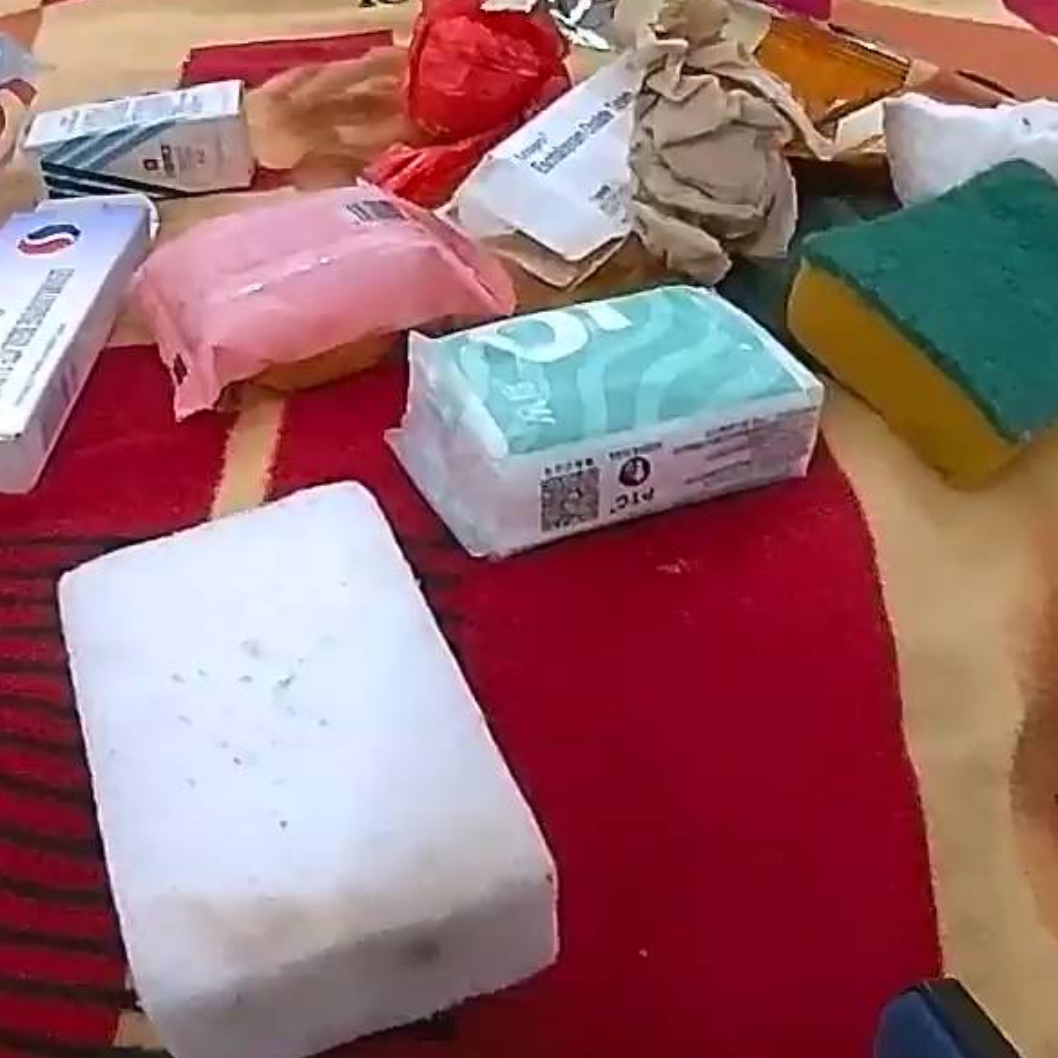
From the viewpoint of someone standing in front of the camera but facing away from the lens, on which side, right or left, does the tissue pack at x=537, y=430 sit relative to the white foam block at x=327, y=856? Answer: Right
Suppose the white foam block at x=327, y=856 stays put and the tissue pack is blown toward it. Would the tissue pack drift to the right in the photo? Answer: No
